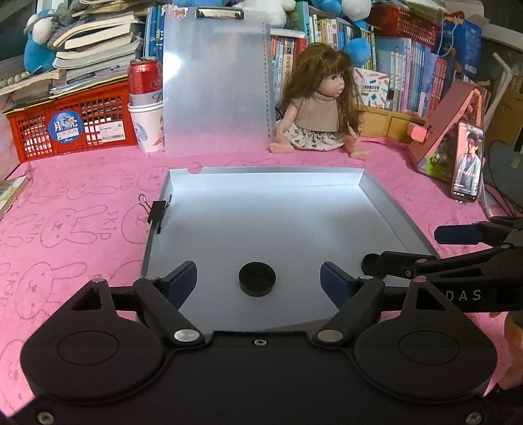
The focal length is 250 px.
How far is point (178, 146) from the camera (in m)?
0.426
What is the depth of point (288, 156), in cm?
45.6
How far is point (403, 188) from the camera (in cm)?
40.6
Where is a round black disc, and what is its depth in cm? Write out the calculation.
Position in the image: (257, 278)
Endpoints: (238, 279), (275, 279)
Apparent size = 275 - 238 = 37 px
Actual size: about 3.4 cm
Distance from the camera = focal length * actual size / apparent size = 250 * 3.4 / 37 = 23.0 cm
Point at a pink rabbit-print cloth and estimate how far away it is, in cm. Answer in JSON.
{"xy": [77, 226], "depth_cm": 25.5}
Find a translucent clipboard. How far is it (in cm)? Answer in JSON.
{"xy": [218, 102], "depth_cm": 44.0}
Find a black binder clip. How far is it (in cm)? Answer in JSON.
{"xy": [157, 210], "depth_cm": 24.4}
